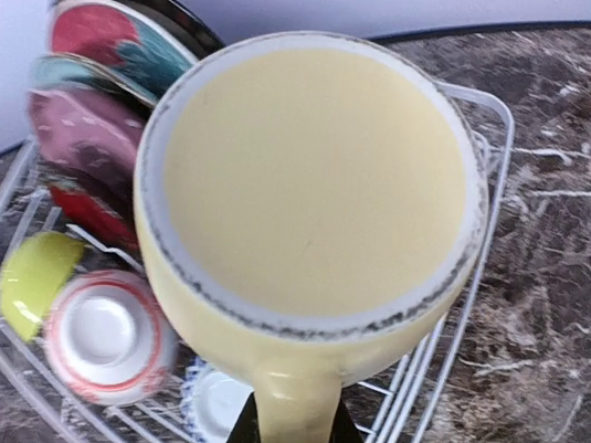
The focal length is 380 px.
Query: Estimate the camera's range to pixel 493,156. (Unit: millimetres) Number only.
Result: 308
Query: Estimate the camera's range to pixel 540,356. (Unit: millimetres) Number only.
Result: 239
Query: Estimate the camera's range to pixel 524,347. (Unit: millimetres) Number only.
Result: 245
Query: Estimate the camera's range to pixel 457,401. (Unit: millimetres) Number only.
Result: 245
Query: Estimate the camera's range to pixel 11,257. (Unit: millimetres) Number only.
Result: 258
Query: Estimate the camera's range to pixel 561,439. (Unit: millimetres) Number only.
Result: 209
